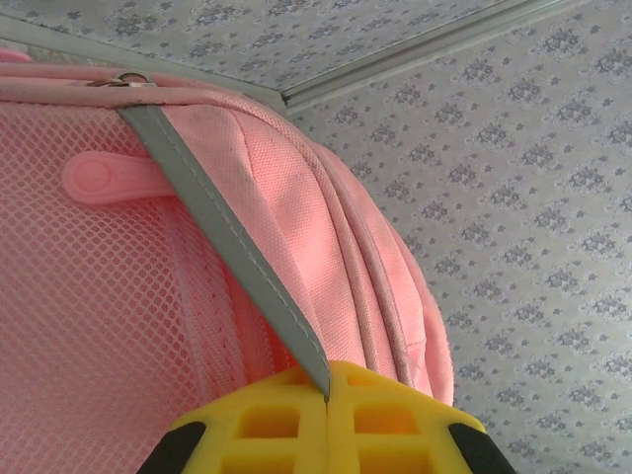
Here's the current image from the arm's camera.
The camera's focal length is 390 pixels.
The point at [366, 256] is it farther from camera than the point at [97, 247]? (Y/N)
Y.

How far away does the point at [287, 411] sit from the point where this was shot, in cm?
7.1 cm.

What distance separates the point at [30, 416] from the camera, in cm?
9.1 cm.

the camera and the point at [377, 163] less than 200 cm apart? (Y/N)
Y.

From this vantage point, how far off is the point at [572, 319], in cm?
71.5 cm.

